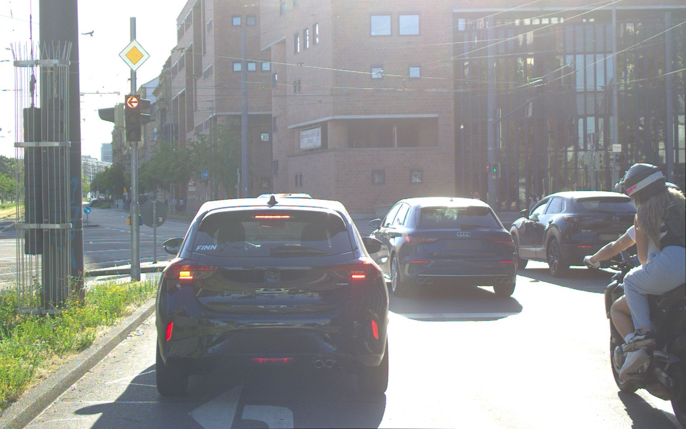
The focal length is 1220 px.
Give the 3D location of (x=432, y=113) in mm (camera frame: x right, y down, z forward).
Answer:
(5817, -6120, 77752)

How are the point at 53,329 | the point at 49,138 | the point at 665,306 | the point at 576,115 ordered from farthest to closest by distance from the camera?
the point at 576,115, the point at 49,138, the point at 53,329, the point at 665,306

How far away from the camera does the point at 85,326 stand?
11.8m

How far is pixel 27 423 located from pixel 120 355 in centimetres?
367

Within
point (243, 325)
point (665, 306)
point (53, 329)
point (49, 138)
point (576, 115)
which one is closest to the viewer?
point (665, 306)

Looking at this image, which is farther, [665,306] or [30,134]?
[30,134]

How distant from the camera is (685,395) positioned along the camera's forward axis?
7822mm

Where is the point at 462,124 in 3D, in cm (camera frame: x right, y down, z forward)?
(776, -542, 7775)

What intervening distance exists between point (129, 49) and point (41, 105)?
7455mm

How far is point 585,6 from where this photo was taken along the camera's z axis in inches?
3049

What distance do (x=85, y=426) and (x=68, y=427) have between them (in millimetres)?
111

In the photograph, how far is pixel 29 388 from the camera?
835 cm

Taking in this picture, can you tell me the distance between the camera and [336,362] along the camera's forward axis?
8.67 metres

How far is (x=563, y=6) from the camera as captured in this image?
254 feet

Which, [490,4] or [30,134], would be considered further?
[490,4]

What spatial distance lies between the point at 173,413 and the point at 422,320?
21.5ft

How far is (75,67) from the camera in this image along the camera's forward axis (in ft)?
44.9

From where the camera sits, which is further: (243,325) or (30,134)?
(30,134)

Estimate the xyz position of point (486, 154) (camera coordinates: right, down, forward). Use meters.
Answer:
(9.33, -3.52, 78.66)

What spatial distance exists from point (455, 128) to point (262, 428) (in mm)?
70707

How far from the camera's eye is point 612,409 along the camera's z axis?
28.5 feet

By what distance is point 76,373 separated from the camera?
31.0ft

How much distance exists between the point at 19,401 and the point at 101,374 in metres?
1.94
